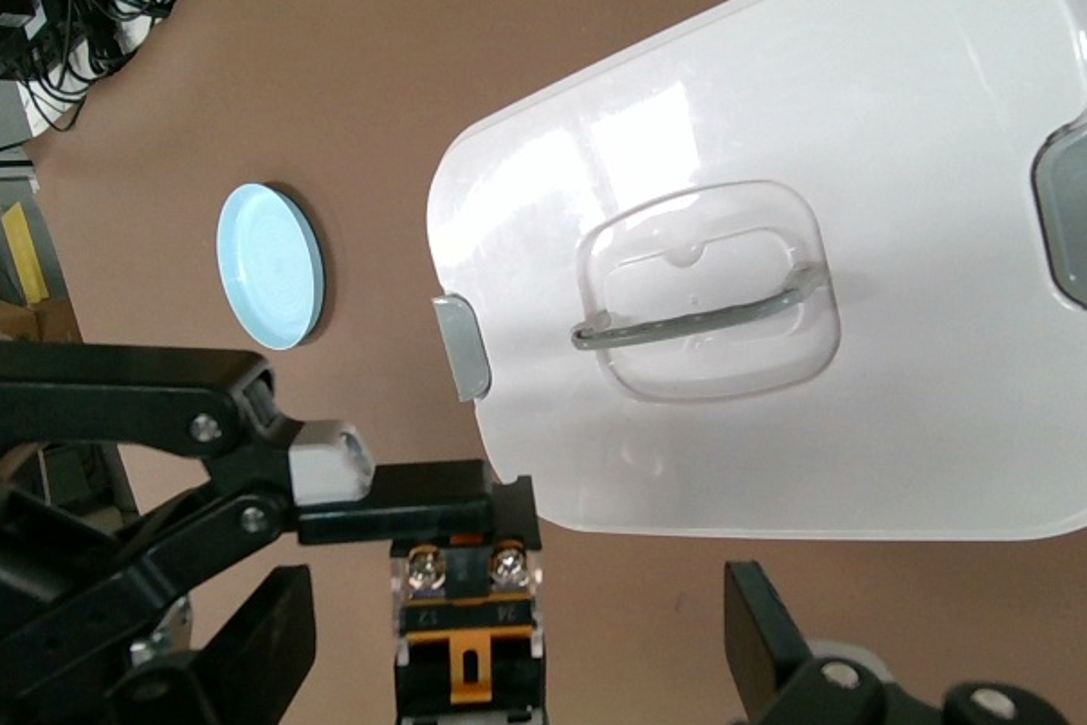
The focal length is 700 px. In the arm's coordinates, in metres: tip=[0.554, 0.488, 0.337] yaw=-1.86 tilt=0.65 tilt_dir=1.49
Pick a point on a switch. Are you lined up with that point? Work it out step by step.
Switch: pixel (462, 644)
Going straight down, the gripper lands at: (518, 575)
Offset right in the picture ≈ 0.003 m
Offset up in the picture ≈ -0.003 m
Picture right, in the arm's axes = (cos(yaw), sin(yaw)) = (cos(-1.86), sin(-1.86)) = (-0.285, -0.958)
Picture up, in the arm's axes = (-sin(yaw), cos(yaw)) = (0.958, -0.285)
Move = offset right * picture right + offset up * picture up = 0.003 * (-0.285, -0.958) + (-0.003) * (0.958, -0.285) = (-0.004, -0.002) m
Goal = tip + move = (0.554, 0.488) + (-0.004, -0.002) = (0.550, 0.486) m
Length of the move = sqrt((-0.004)^2 + (-0.002)^2) = 0.004 m
Lined up (within 0.02 m)? 0.004 < 0.02, so yes
